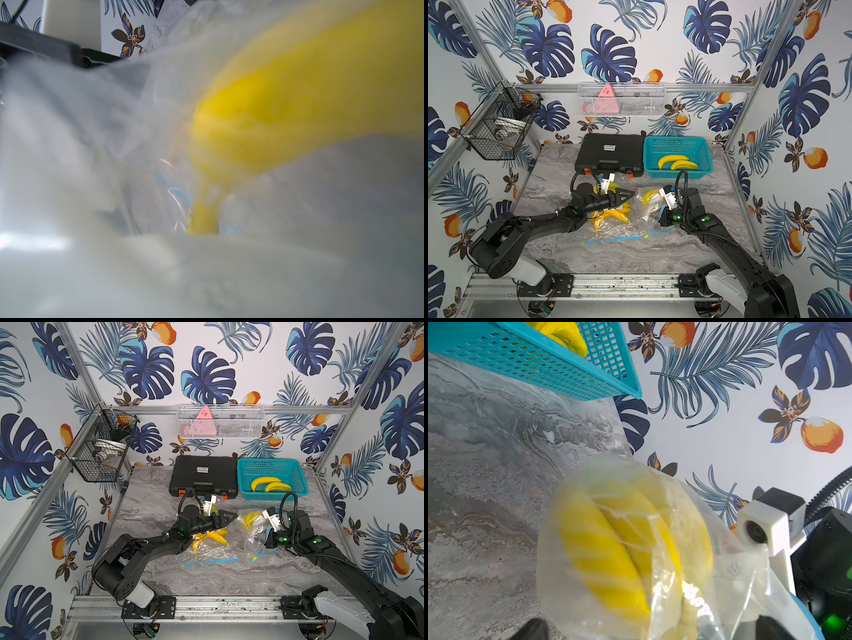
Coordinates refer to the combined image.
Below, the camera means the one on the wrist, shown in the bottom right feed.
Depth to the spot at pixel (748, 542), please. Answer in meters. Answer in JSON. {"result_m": 0.199}
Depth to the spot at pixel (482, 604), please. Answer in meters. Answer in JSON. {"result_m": 0.218}
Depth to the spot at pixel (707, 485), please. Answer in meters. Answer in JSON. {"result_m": 0.667}
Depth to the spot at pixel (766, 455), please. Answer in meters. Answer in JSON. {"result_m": 0.607}
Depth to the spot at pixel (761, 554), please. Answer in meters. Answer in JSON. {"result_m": 0.174}
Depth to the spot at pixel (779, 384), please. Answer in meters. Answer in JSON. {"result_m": 0.581}
